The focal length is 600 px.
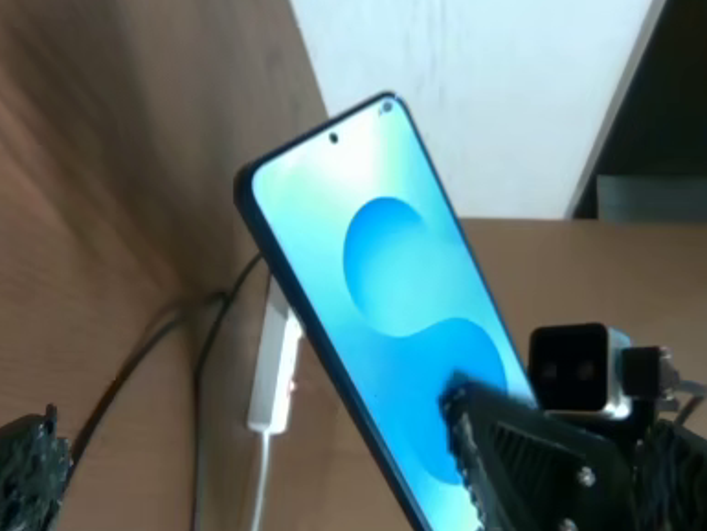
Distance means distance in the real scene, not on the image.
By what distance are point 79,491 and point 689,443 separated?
0.32 meters

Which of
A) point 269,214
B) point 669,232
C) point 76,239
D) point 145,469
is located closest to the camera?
point 269,214

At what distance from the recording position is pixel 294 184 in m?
0.17

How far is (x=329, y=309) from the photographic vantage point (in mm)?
176

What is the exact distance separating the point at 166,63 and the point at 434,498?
0.30 m

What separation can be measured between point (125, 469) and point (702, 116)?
3.163 feet

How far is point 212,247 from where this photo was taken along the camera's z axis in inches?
18.15

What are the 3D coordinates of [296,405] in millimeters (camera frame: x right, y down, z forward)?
(-71, 173, 752)

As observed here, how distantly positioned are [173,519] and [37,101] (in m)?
0.30

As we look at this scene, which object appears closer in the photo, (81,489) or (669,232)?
(81,489)

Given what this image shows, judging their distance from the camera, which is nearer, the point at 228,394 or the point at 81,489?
the point at 81,489

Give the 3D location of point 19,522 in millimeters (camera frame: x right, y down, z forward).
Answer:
(-48, 37, 87)

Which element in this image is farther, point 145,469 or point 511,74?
point 511,74

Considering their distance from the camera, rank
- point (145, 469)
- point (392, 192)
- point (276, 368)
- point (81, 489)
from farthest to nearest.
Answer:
point (276, 368)
point (145, 469)
point (81, 489)
point (392, 192)

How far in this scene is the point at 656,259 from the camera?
96.0 centimetres

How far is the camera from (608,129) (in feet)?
2.50

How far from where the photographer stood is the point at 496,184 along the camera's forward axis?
3.085 feet

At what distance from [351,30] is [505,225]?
51.6 centimetres

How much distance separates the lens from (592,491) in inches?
8.55

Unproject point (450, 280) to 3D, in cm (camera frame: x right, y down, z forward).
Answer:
(3.4, 0.5, 21.0)

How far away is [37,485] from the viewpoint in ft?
0.30

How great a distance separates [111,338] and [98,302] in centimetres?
2.6

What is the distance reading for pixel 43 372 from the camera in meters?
0.28
